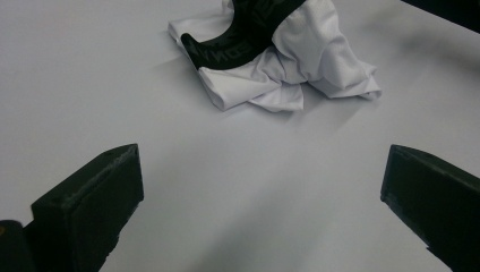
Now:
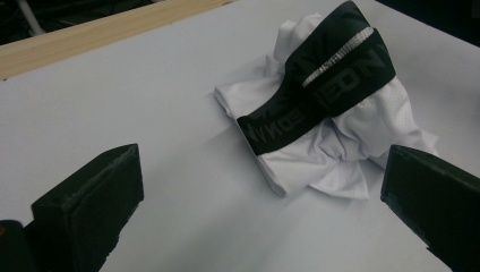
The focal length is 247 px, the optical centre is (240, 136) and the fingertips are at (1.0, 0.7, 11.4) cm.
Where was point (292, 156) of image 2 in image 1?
[235, 75]
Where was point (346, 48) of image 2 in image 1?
out of view
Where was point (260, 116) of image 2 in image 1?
[209, 45]
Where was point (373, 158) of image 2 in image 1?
[312, 82]
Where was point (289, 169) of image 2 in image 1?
[228, 81]
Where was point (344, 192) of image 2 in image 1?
[281, 104]
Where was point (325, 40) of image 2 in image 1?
out of view
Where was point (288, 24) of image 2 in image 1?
out of view
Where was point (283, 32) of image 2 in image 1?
out of view
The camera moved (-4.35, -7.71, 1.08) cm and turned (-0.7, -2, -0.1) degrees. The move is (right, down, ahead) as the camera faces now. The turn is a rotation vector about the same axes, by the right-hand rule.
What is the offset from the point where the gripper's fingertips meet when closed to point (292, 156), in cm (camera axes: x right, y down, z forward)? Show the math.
Same point in image 1: (235, 75)
Lens distortion: small
Without the rotation = (235, 75) rotated by (0.7, 2, 0.1) degrees = (244, 72)
Parallax in y = 72 - 156 = -84 px
Pixels from centre = 72 - 136 = -64 px
Depth = (focal length * move down - pixels from centre * move ahead) / parallax = (247 * (-7.71) - (-64) * 1.08) / (-84) = (-1904.37 - (-69.12)) / (-84) = -1835.25 / (-84) = 21.8 cm
Right of the camera = (x - centre x) * depth / focal length = (292 - 240) * 21.8 / 247 = 4.6 cm
Down from the camera = (y - centre y) * depth / focal length = (156 - 136) * 21.8 / 247 = 1.8 cm
From the fingertips = (right, down, depth) - fingertips = (4.6, 1.8, 21.8) - (1.0, 0.7, 11.4) = (3.6, 1.1, 10.4) cm
Is that point where the fingertips would close? no
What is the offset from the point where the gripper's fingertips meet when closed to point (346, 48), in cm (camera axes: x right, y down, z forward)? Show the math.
Same point in image 1: out of view, so can't triangulate
Estimated depth ~ 18.9 cm
Right of the camera ~ 8.3 cm
Down from the camera ~ -6.8 cm
From the fingertips = (right, down, depth) - fingertips = (8.3, -6.8, 18.9) - (1.0, 0.7, 11.4) = (7.3, -7.5, 7.5) cm
Is that point where the fingertips would close? no
